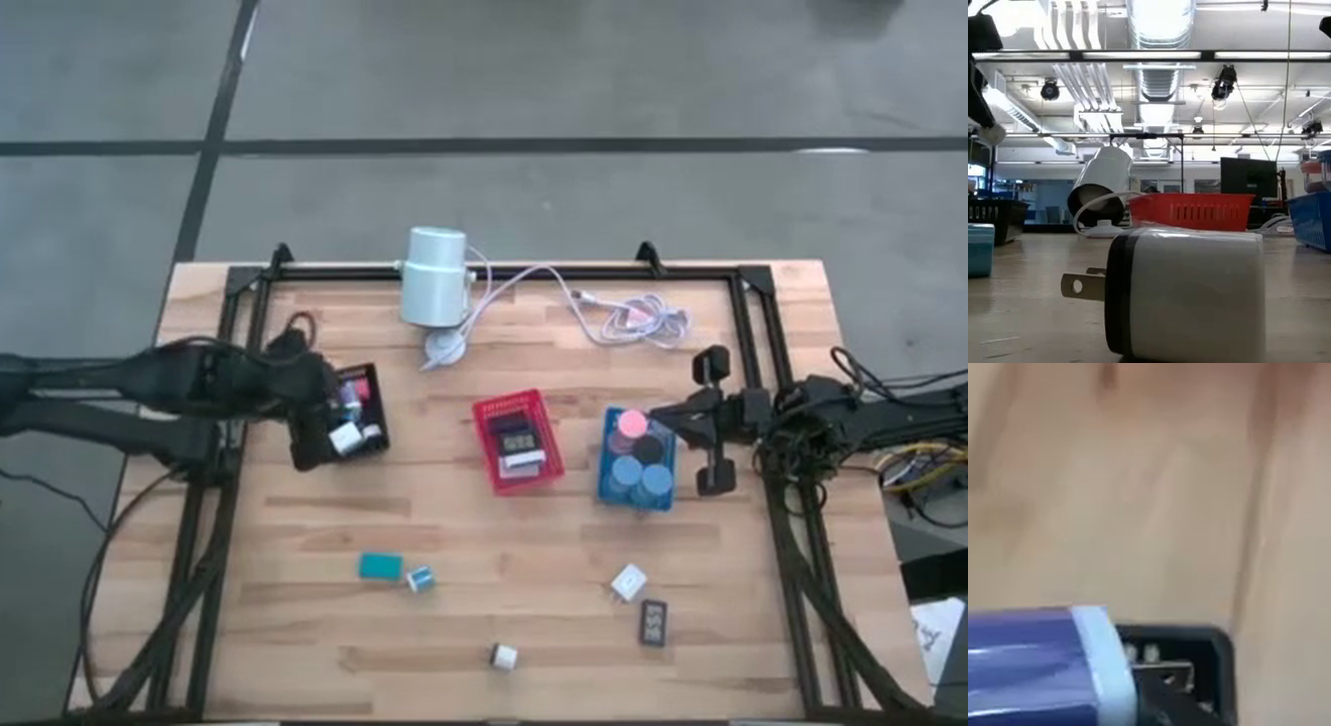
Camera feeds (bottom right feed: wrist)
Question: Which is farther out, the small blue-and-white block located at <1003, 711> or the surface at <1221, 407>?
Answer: Farther: the surface at <1221, 407>

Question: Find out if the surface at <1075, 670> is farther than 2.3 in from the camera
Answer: Yes.

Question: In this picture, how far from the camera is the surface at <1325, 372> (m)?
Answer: It's about 0.314 m away.

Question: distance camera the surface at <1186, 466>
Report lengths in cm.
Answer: About 29.3 cm.

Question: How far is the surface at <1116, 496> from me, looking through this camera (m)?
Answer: Somewhere near 0.286 m.

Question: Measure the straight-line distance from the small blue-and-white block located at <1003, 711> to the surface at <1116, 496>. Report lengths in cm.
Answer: Somewhere around 20.1 cm.

